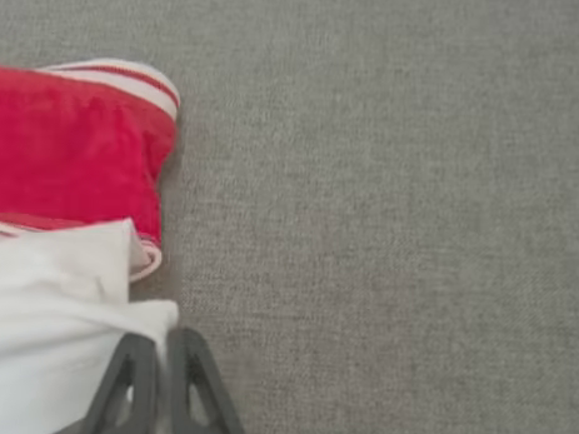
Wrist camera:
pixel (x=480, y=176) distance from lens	190 mm
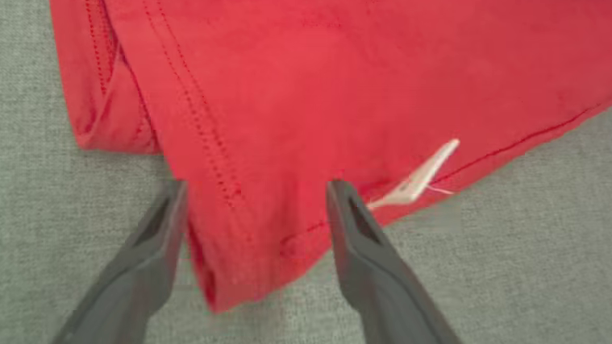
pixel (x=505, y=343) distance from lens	154 mm
